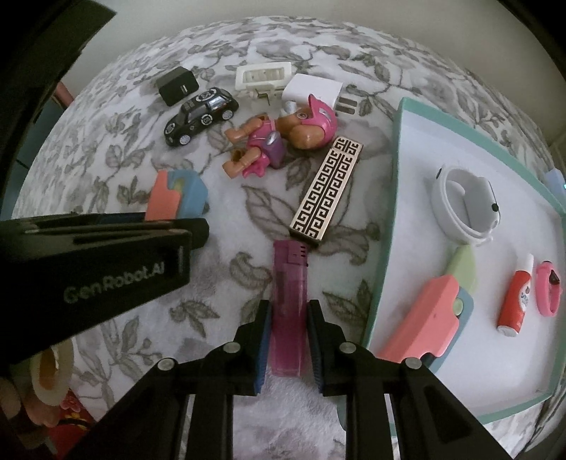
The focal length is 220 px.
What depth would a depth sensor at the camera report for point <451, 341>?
92 millimeters
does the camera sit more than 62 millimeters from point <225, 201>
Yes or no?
yes
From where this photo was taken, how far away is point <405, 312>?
116 millimeters
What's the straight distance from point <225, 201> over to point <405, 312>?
140 millimeters
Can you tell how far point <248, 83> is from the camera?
147 millimeters
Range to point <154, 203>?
126 millimeters
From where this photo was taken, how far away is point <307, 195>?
126 millimeters
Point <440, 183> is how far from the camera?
115 millimeters
